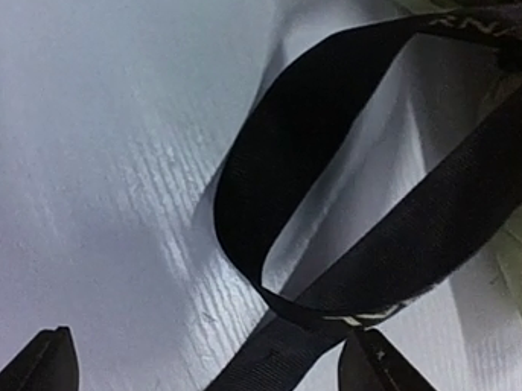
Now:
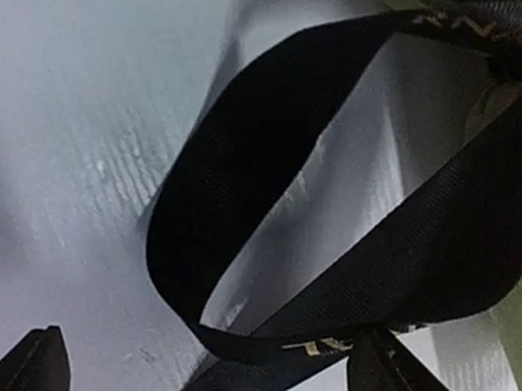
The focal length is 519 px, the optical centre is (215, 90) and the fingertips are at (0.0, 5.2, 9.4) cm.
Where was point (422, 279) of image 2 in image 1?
[444, 246]
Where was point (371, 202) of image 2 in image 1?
[398, 179]
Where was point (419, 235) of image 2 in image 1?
[439, 207]
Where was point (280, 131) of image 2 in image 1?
[321, 116]
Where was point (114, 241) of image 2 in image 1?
[181, 214]
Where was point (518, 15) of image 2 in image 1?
[515, 15]
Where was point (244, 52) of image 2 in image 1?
[287, 52]
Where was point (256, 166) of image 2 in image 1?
[301, 146]
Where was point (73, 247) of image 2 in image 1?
[149, 219]
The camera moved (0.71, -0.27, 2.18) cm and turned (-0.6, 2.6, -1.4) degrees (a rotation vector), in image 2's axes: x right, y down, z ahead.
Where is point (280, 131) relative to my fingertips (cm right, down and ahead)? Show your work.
Same point in image 1: (321, 116)
Lens distortion: small
Corrected for the turn = (321, 116) rotated by (0.6, -2.6, 1.4) degrees = (296, 113)
Parallax in y = 113 - 131 = -18 px
Pixels from centre = 113 - 90 = 23 px
Depth = (focal length * move down - pixels from centre * move ahead) / parallax = (519 * (-0.27) - 23 * 2.18) / (-18) = (-140.13 - 50.14) / (-18) = -190.27 / (-18) = 10.6 cm
Right of the camera = (x - centre x) * depth / focal length = (280 - 215) * 10.6 / 519 = 1.3 cm
Down from the camera = (y - centre y) * depth / focal length = (131 - 90) * 10.6 / 519 = 0.8 cm
From the fingertips = (right, down, depth) - fingertips = (1.3, 0.8, 10.6) - (0.0, 5.2, 9.4) = (1.3, -4.4, 1.2) cm
Is that point where the fingertips would close? no
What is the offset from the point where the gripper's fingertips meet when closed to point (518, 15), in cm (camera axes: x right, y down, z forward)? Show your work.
Same point in image 1: (515, 15)
Lens distortion: too large to triangulate
Depth by eye ≈ 9.2 cm
Right of the camera ≈ 6.1 cm
Down from the camera ≈ -1.5 cm
From the fingertips = (right, down, depth) - fingertips = (6.1, -1.5, 9.2) - (0.0, 5.2, 9.4) = (6.1, -6.7, -0.2) cm
Is that point where the fingertips would close? no
